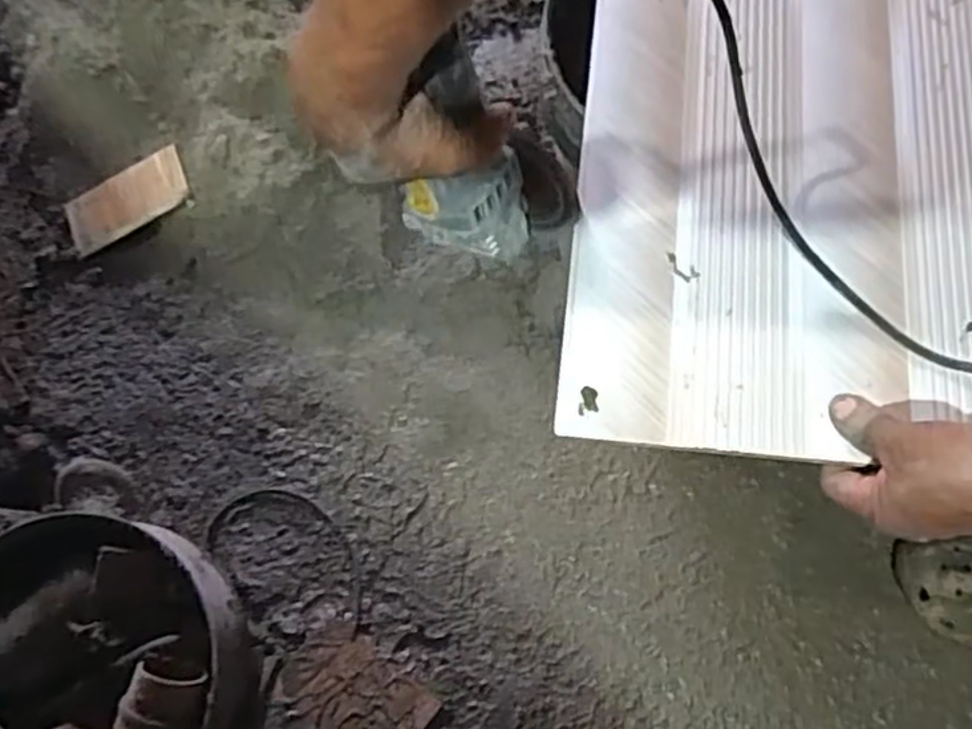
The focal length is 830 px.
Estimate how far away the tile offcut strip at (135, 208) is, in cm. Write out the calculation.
Endpoints: (69, 235), (185, 170)
Real size ≈ 15.6 cm
Size in the image = sqrt((185 - 69)^2 + (235 - 170)^2) = 133 px
Distance from the camera = focal length * real size / size in the image = 830 * 15.6 / 133 = 97.4 cm
